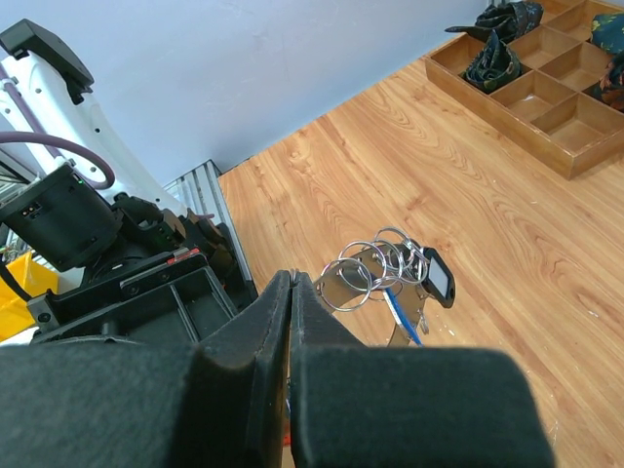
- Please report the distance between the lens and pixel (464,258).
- 50.8cm
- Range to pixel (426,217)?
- 56.5cm
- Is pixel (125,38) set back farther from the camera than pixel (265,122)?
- No
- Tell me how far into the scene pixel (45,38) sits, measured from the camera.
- 38.5cm
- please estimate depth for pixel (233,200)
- 74.8cm
